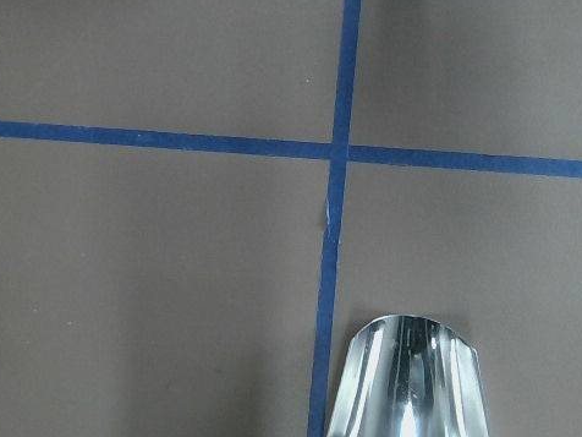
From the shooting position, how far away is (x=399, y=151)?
0.337 m

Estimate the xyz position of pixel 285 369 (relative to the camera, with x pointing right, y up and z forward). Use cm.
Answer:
(-0.3, -9.1, 33.9)

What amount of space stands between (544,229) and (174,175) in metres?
0.223

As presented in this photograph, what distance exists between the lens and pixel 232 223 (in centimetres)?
34.4

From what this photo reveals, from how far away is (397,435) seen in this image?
0.309 m

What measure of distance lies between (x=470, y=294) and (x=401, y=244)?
5.0cm

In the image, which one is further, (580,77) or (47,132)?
(47,132)

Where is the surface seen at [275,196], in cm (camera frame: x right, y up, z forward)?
(-0.9, 1.3, 34.2)

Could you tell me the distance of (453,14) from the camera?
337mm

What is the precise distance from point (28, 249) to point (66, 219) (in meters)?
0.031

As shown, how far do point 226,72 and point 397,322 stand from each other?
0.181 m

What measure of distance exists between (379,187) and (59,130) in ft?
0.657

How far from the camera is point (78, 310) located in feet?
1.147

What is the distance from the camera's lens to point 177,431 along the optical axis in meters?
0.343

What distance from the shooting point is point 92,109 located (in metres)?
0.353

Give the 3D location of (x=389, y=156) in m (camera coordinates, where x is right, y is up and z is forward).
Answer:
(0.059, 0.037, 0.338)

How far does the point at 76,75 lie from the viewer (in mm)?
354

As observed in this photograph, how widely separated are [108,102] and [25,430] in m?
0.211

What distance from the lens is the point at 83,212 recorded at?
351 mm

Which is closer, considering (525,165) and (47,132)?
(525,165)
